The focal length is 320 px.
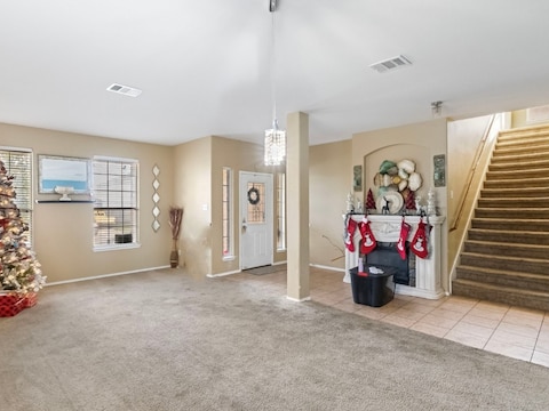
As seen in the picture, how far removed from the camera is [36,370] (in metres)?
2.50

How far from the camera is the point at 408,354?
3.01m

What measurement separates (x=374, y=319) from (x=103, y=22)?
156 inches

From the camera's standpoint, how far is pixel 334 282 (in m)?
5.68

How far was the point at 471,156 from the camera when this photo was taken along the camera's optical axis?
6004mm

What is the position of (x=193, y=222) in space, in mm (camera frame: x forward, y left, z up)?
(6277, 1611, -331)

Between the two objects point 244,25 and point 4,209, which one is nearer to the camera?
point 244,25

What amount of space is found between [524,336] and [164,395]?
11.8 feet

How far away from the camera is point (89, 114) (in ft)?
14.4

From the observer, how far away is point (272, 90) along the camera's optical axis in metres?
3.68

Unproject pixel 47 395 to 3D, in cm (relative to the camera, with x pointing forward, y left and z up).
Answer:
(219, 162, -136)

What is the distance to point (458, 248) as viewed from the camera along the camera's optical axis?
5394 millimetres

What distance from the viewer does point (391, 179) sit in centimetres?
548

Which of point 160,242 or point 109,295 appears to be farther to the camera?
point 160,242

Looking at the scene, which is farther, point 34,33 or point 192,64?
point 192,64

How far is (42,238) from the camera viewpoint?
506cm

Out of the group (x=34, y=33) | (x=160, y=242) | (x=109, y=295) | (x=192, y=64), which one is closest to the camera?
(x=34, y=33)

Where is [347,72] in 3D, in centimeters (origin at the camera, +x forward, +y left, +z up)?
(324, -71, 131)

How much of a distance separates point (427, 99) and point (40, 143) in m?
5.81

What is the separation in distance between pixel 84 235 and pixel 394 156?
554 centimetres

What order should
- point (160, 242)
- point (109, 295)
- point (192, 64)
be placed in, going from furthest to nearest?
1. point (160, 242)
2. point (109, 295)
3. point (192, 64)

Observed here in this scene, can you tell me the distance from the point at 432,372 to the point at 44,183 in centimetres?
588

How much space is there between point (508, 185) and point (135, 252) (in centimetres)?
721
